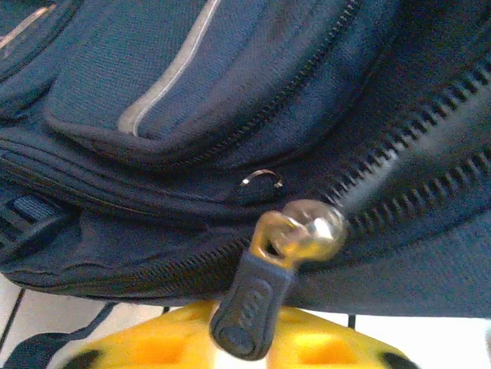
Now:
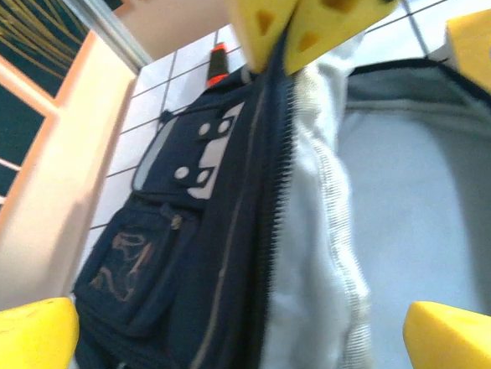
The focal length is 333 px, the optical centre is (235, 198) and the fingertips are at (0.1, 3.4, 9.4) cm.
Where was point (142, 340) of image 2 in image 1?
[0, 122]
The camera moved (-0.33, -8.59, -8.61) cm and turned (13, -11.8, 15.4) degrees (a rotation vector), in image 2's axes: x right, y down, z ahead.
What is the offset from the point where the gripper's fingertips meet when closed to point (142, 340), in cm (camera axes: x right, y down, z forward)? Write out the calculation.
Same point in image 1: (0, 122)
Lens distortion: small
Corrected for the turn = (0, 122) rotated by (-13, 11.8, -15.4) degrees = (91, 251)
Disparity in y = 251 - 340 = -89 px
Pixels from centre = 251 - 198 = 53 px
Depth = (focal length × move down - pixels from centre × move ahead) / disparity = (333 × (-8.59) - 53 × (-8.61)) / (-89) = (-2860.47 - (-456.33)) / (-89) = -2404.14 / (-89) = 27.0 cm
Right of the camera = (x - centre x) × depth / focal length = (142 - 235) × 27.0 / 333 = -7.5 cm
Down from the camera = (y - centre y) × depth / focal length = (340 - 198) × 27.0 / 333 = 11.5 cm
Offset = (right, down, depth) - fingertips = (-7.5, 11.5, 27.0) - (0.1, 3.4, 9.4) = (-7.6, 8.1, 17.6) cm
Between the fingers? no
